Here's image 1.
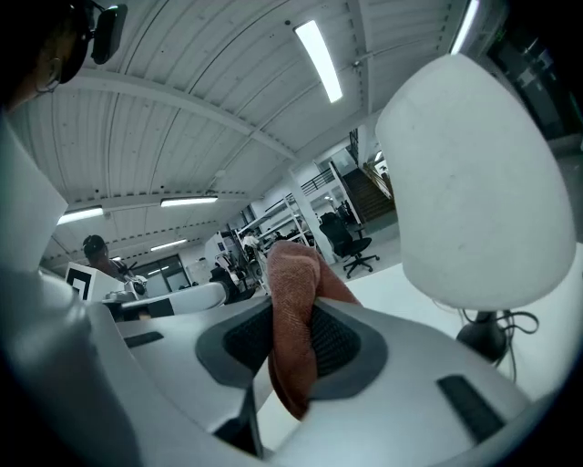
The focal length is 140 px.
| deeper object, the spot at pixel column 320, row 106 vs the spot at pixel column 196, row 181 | The spot at pixel column 196, row 181. |
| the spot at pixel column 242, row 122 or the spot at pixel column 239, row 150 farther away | The spot at pixel column 239, row 150. |
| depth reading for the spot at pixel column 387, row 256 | 2.1 m. |
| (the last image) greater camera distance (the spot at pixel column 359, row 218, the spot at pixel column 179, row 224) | The spot at pixel column 359, row 218. |
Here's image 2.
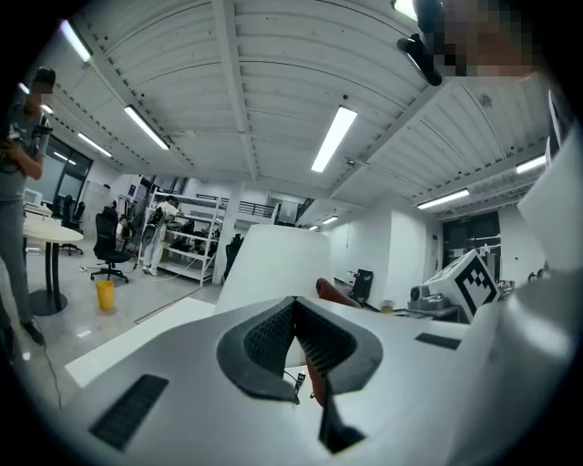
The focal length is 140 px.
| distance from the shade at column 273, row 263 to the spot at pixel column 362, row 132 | 2.3 m. |
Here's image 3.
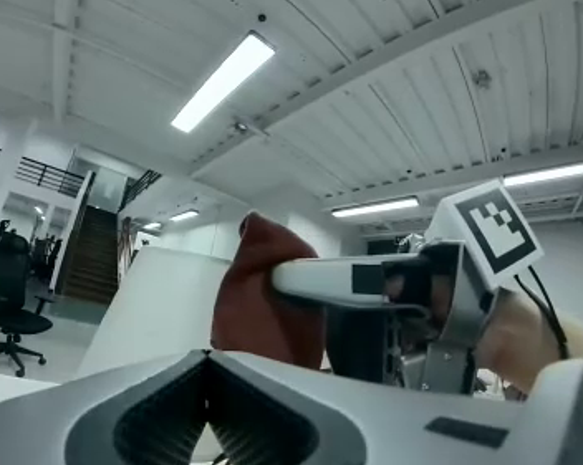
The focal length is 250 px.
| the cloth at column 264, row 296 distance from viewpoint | 0.2 m. |
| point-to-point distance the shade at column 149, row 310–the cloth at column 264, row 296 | 0.1 m. |
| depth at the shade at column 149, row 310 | 0.2 m. |
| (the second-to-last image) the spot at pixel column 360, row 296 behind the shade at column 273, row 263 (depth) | 2.8 m. |
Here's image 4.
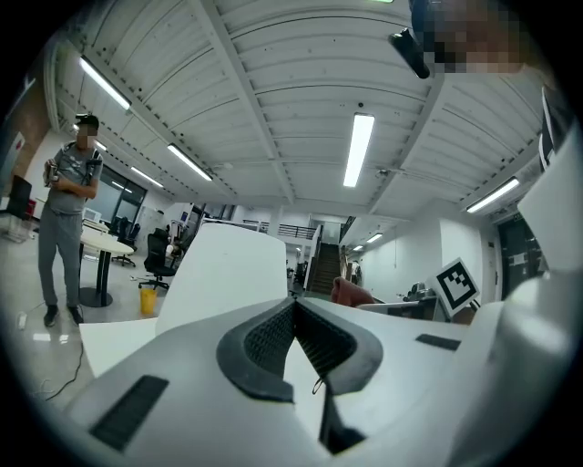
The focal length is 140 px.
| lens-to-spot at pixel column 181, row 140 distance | 2.0 m. |
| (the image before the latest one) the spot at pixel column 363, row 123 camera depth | 2.5 m. |
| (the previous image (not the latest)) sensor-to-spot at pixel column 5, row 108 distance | 1.5 m. |
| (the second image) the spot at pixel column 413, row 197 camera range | 2.6 m. |
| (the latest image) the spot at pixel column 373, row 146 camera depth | 1.6 m. |
